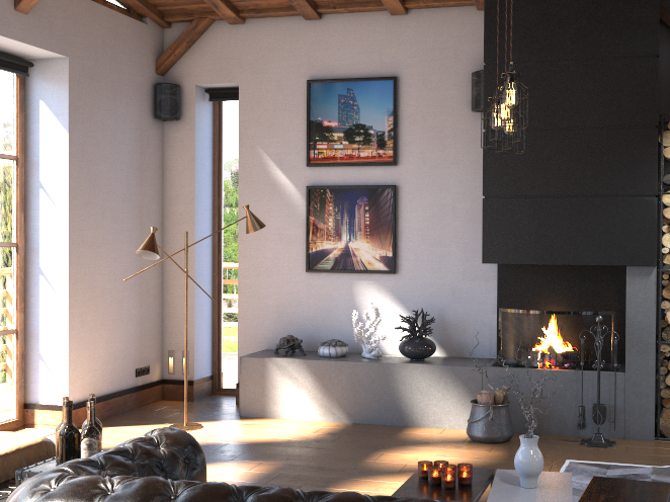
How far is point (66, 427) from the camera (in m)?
3.90
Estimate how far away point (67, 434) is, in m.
3.81
